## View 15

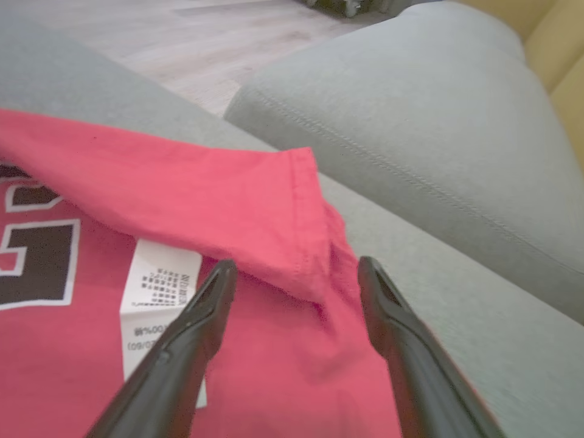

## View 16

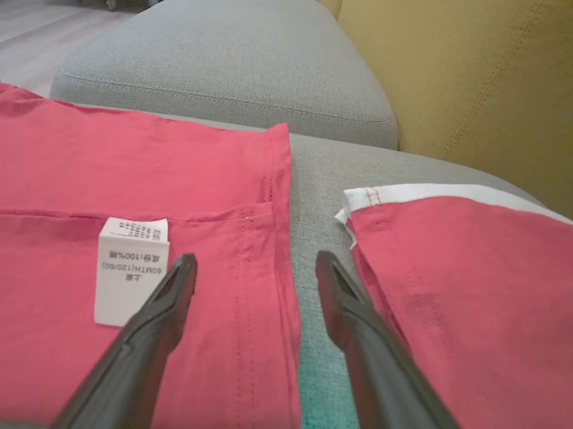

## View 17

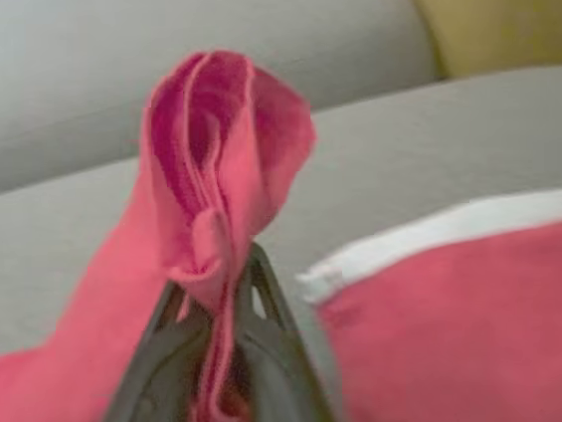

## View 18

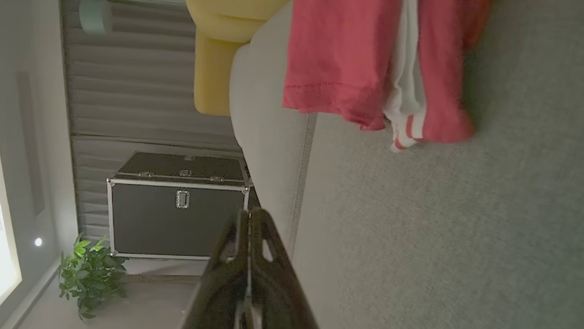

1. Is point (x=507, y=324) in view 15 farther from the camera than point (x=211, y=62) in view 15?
No.
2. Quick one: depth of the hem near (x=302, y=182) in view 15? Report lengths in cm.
The hem near (x=302, y=182) in view 15 sits about 18.4 cm away.
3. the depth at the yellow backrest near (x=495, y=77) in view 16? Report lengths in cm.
That's 38.2 cm.
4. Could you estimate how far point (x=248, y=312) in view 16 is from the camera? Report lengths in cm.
Roughly 11.2 cm.
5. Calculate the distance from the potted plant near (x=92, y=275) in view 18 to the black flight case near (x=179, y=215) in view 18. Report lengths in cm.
I'd say 122.6 cm.
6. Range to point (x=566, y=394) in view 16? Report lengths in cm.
9.9 cm from the camera.
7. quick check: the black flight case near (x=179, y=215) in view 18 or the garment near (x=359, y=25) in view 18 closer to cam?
Pretty sure it's the garment.
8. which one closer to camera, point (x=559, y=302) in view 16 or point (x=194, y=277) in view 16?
Point (x=194, y=277) in view 16 is the nearer one.
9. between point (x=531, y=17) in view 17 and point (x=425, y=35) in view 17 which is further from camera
Farther: point (x=425, y=35) in view 17
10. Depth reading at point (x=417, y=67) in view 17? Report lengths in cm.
Roughly 49.8 cm from the viewpoint.
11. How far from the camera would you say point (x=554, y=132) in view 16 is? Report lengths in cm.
I'd estimate 40.6 cm.
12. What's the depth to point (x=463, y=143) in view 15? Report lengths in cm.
The camera is 38.9 cm from point (x=463, y=143) in view 15.
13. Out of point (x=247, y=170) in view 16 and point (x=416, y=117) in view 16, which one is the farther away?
Point (x=416, y=117) in view 16 is the more distant one.
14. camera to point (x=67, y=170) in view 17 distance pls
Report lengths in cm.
47.1 cm or so.
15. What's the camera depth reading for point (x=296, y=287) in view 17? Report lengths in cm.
24.6 cm.
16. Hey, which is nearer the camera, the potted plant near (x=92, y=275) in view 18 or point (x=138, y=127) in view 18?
It's the potted plant near (x=92, y=275) in view 18.
